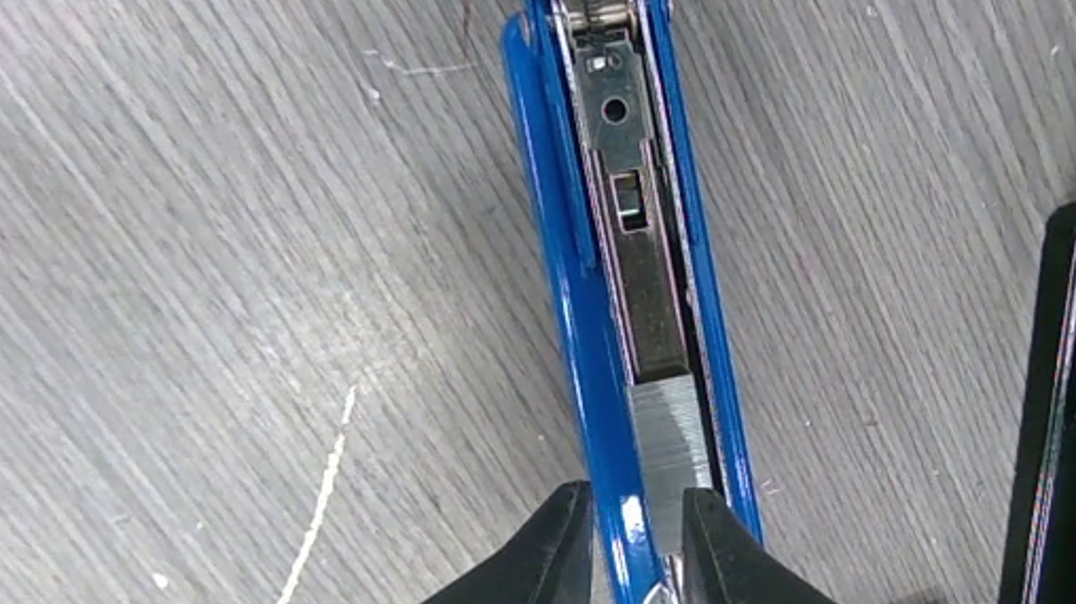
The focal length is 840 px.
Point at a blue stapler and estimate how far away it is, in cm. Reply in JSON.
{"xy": [589, 64], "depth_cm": 14.0}
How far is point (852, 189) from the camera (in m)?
0.179
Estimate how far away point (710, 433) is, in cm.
15.8
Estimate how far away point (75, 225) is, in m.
0.159
